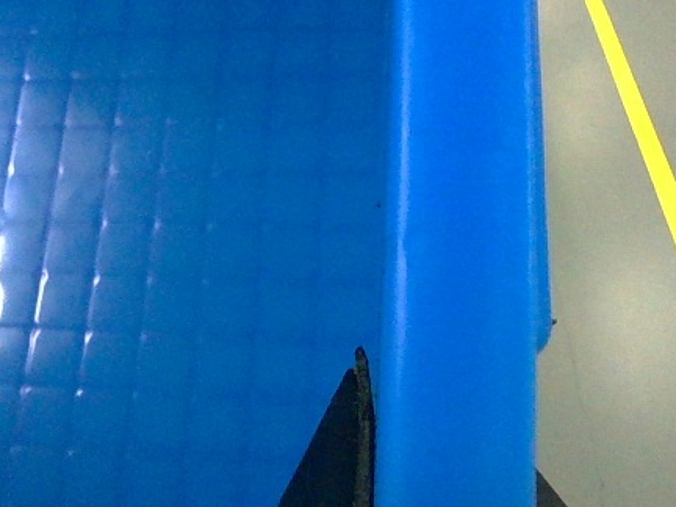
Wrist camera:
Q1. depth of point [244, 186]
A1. 23.6 cm

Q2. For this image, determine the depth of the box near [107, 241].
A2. 24.1 cm

